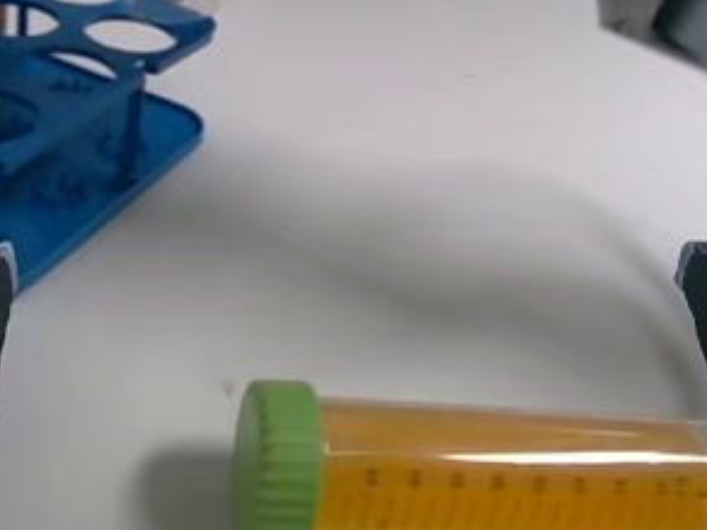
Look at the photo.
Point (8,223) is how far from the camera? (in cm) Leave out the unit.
25.2
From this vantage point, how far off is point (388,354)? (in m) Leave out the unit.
0.257
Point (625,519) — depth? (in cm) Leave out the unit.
20.9
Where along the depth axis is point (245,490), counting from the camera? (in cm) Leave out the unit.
19.1
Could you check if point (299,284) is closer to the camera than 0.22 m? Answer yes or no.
no
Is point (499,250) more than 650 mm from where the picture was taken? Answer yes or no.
no
